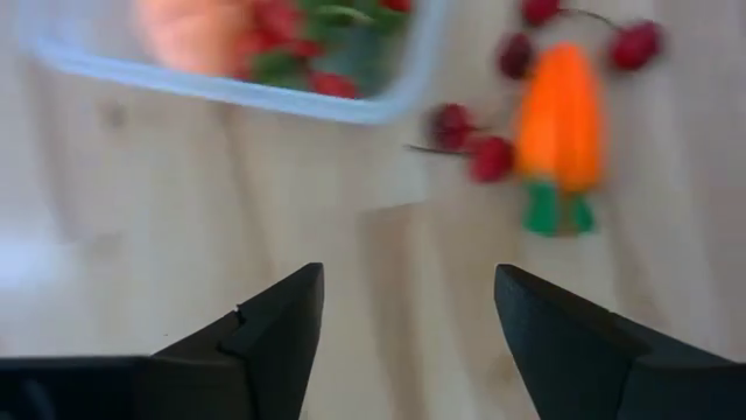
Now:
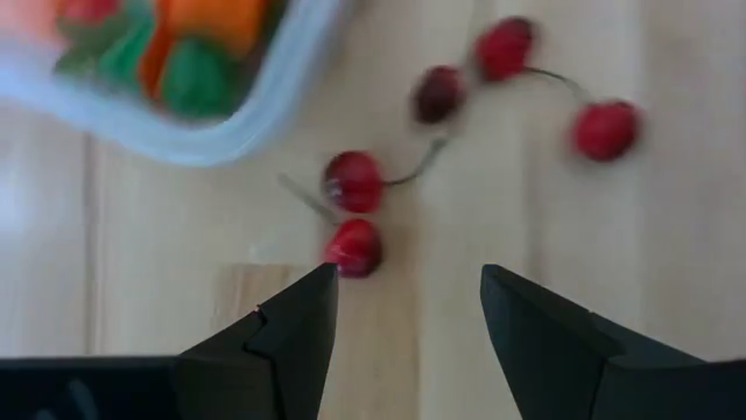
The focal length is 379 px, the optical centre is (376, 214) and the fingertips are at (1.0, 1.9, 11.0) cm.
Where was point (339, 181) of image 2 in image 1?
[445, 128]
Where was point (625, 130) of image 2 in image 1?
[650, 43]
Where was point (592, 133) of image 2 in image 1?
[625, 51]
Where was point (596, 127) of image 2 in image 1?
[627, 47]
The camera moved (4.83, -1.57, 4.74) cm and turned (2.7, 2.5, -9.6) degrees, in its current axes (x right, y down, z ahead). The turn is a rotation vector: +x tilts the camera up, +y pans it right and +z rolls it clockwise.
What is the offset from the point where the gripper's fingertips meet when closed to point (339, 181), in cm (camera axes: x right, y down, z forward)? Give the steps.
Same point in image 1: (445, 128)
Lens distortion: small
With the camera's turn undone = (445, 128) rotated by (-2.7, -2.5, 9.6) degrees = (439, 158)
Shift in x = 439 - 339 = 100 px
Pixels from centre = 439 - 376 = 63 px
Depth = (focal length · move right - pixels from centre · move ahead) / shift = (379 · 4.83 - 63 · 4.74) / 100 = (1830.57 - 298.62) / 100 = 1531.95 / 100 = 15.3 cm
Right of the camera = (x - centre x) · depth / focal length = (339 - 376) · 15.3 / 379 = -1.5 cm
Down from the camera = (y - centre y) · depth / focal length = (181 - 214) · 15.3 / 379 = -1.3 cm
From the fingertips = (right, down, depth) - fingertips = (-1.5, -1.3, 15.3) - (1.0, 1.9, 11.0) = (-2.5, -3.2, 4.3) cm
Between the fingers? no
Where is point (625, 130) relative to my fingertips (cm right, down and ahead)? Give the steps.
Same point in image 1: (650, 43)
Lens distortion: too large to triangulate
Depth by eye ≈ 14.3 cm
Right of the camera = (x - centre x) · depth / focal length = (625 - 376) · 14.3 / 379 = 9.4 cm
Down from the camera = (y - centre y) · depth / focal length = (130 - 214) · 14.3 / 379 = -3.2 cm
From the fingertips = (right, down, depth) - fingertips = (9.4, -3.2, 14.3) - (1.0, 1.9, 11.0) = (8.4, -5.1, 3.3) cm
Between the fingers? no
